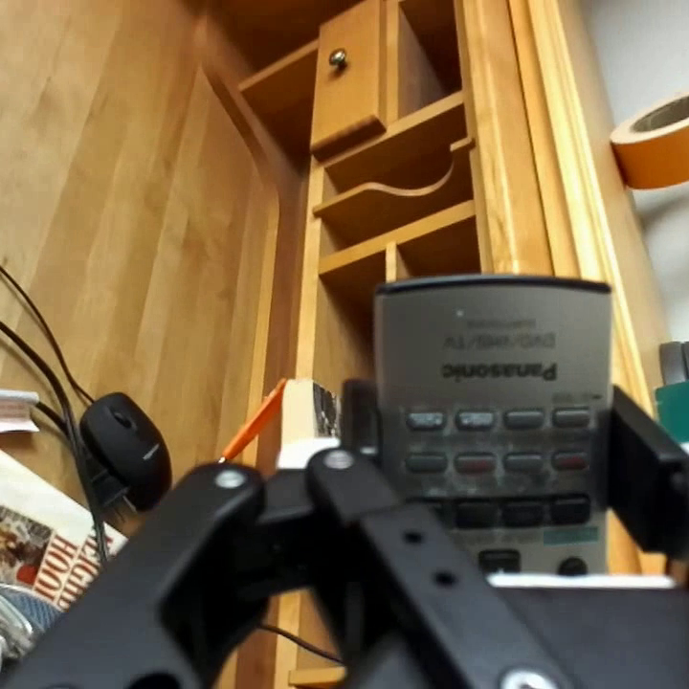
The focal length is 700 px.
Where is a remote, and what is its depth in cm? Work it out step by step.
Location: (496, 382)
Endpoints: (379, 420), (605, 426)
Span in the image = sqrt((605 - 379)**2 + (426 - 420)**2) = 226 px
True span ~ 4.7 cm
Distance from the camera = focal length * true span / span in the image = 700 * 4.7 / 226 = 14.6 cm
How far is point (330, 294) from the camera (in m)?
0.660
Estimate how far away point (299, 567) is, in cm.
11.9
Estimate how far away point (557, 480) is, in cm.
14.6
